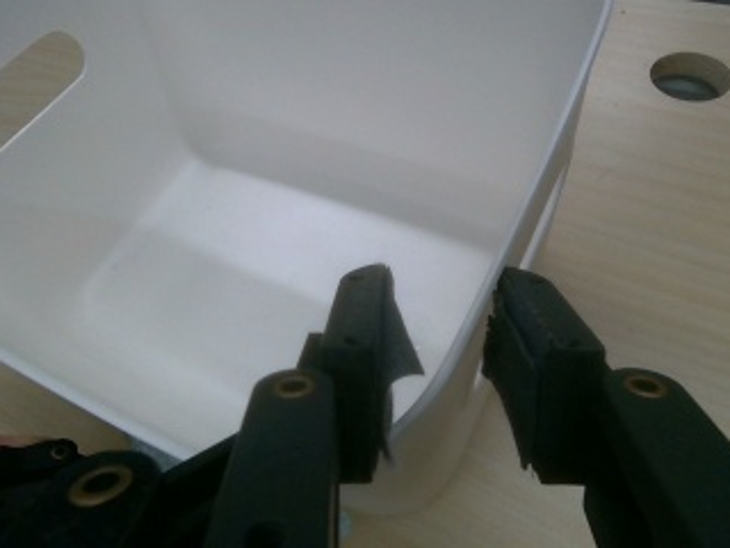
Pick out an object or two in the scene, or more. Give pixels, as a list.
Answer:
- slot handle (10,78)

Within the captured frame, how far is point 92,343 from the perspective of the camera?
268 mm

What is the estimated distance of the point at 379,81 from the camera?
24.8 cm

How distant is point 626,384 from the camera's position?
0.068 metres

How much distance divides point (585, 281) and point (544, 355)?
0.655 ft

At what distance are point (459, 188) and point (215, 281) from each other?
0.471 feet

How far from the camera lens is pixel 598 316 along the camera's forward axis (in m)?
0.239

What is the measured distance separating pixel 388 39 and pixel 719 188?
0.652 ft

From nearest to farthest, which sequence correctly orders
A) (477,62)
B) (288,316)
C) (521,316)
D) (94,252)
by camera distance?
(521,316) < (477,62) < (288,316) < (94,252)

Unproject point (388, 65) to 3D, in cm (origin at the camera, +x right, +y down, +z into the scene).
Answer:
(1.2, -10.2, 24.1)

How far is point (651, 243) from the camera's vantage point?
25.4cm

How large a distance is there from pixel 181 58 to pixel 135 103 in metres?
0.037

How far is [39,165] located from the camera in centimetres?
26.4

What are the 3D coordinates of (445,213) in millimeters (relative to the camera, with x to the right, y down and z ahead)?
(45, -33, 269)

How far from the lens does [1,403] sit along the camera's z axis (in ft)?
0.913

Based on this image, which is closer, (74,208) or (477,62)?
(477,62)

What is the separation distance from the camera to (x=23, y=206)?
0.262m

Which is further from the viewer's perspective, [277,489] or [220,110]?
[220,110]
